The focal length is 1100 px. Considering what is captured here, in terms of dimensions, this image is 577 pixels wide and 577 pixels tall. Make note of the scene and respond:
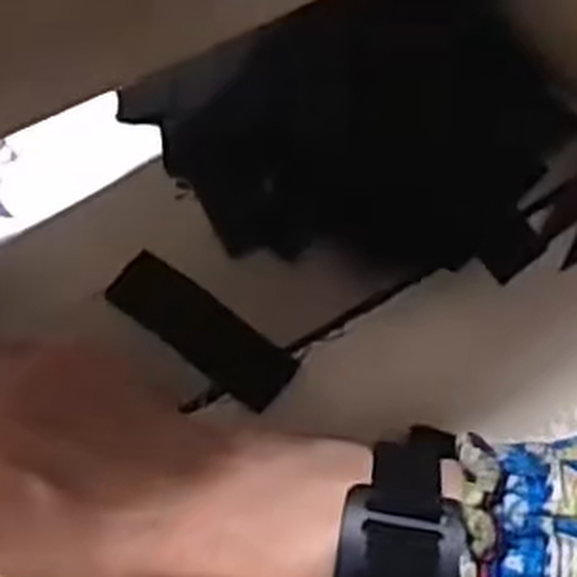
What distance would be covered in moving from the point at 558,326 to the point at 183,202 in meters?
0.143

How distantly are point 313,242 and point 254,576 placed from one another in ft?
0.427

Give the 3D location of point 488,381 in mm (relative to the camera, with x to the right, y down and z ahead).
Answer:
(70, 33, 386)

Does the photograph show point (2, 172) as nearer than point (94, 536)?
No

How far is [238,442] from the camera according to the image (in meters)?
0.329

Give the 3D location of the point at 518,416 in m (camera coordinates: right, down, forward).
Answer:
(0.081, 0.045, 0.384)

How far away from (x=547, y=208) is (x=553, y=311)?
3.9cm

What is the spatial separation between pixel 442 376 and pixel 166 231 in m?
0.112

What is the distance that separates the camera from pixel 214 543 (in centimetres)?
31.6

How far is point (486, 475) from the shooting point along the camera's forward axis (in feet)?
1.014

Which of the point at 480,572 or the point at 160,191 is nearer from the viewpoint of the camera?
the point at 480,572

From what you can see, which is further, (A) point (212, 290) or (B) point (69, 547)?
(A) point (212, 290)

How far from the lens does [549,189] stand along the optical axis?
406mm

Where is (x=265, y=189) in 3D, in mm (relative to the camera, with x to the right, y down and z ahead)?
(-8, -36, 399)

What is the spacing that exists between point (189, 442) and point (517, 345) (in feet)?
0.424

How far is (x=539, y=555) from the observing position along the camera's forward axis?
30.2cm

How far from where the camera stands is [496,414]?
0.383m

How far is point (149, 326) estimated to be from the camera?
1.292 feet

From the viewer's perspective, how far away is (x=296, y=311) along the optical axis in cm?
39.2

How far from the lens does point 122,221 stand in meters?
0.400

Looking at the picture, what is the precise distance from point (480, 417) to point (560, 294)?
0.055m
